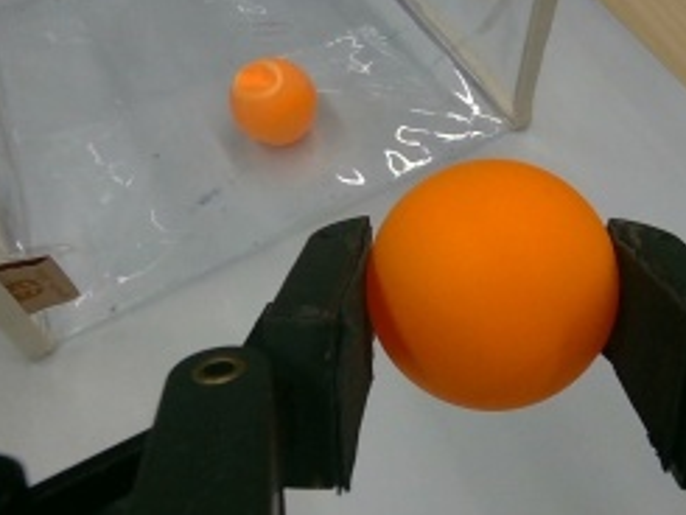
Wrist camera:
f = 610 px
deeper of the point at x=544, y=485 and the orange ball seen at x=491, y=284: The point at x=544, y=485.
